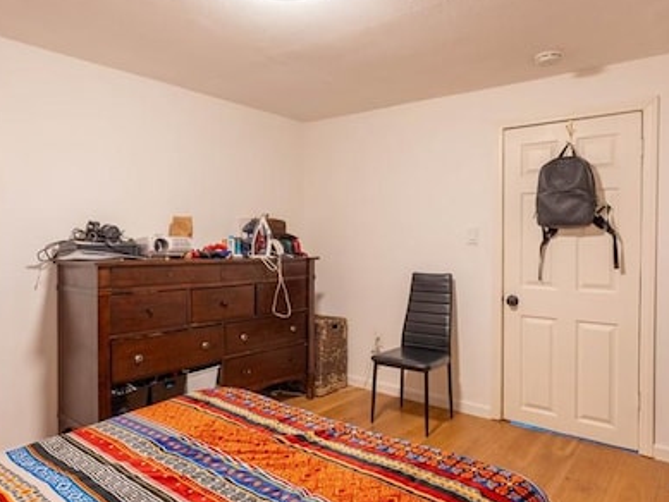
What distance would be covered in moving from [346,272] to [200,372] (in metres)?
1.67

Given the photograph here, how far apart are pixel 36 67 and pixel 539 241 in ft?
10.7

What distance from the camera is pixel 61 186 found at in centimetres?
289

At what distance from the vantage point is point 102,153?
3.08 m

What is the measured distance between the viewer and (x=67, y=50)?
9.22ft

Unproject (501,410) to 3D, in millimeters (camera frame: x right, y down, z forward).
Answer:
(1170, 1120, 3559)

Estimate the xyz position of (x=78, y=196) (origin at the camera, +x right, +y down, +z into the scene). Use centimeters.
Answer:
(-156, -33, 297)

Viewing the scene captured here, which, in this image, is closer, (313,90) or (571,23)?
(571,23)

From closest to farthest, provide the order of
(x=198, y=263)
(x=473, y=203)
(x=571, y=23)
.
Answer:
(x=571, y=23) → (x=198, y=263) → (x=473, y=203)

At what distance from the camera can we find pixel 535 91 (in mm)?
3334

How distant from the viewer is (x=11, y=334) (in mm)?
2707

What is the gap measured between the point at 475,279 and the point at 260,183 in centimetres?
190

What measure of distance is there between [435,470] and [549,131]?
255 centimetres

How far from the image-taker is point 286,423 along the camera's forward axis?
1813 mm

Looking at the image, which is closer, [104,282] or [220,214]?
[104,282]

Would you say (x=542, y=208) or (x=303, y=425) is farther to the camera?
(x=542, y=208)

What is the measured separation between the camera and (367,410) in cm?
373

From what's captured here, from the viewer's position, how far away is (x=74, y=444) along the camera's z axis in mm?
1631

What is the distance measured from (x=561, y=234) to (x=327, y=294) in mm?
2036

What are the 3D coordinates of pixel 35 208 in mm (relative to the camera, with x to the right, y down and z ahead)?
(-1715, -242, 2780)

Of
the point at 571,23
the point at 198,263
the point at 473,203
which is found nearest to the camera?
the point at 571,23

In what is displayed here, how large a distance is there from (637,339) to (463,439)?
1.21m

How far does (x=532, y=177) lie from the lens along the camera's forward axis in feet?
11.1
